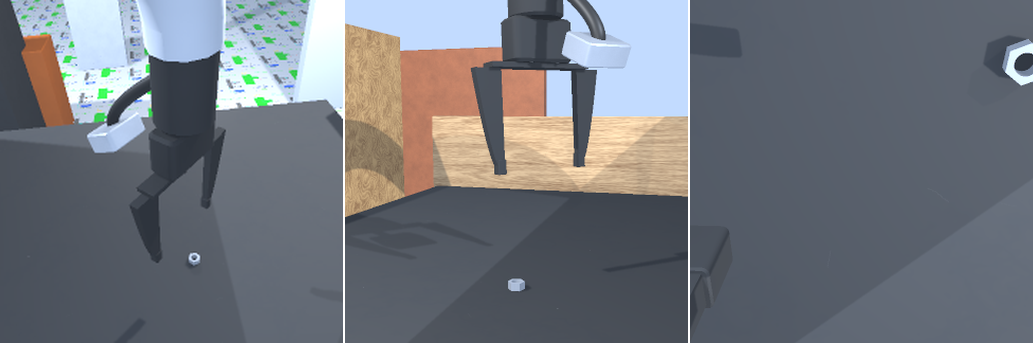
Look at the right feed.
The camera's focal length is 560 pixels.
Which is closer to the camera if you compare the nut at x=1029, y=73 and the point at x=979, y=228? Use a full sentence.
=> Checking the nut at x=1029, y=73 against the point at x=979, y=228, the one with less depth is the nut at x=1029, y=73.
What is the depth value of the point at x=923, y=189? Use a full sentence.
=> The point at x=923, y=189 lies at roughly 26.8 centimetres from the camera.
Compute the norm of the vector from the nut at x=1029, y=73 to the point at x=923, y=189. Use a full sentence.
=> From the nut at x=1029, y=73 to the point at x=923, y=189 it is 7.5 centimetres.
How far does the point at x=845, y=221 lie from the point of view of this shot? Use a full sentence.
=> The point at x=845, y=221 sits 27.9 centimetres from the camera.
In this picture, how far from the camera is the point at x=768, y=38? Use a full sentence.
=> The distance between the camera and the point at x=768, y=38 comes out to 24.1 centimetres.
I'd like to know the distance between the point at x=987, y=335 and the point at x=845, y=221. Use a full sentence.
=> The Euclidean distance from the point at x=987, y=335 to the point at x=845, y=221 measures 10.3 centimetres.
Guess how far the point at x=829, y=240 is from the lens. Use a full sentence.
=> The point at x=829, y=240 lies at roughly 28.5 centimetres from the camera.
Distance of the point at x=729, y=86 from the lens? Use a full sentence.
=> Relative to the camera, the point at x=729, y=86 sits at a depth of 25.3 centimetres.
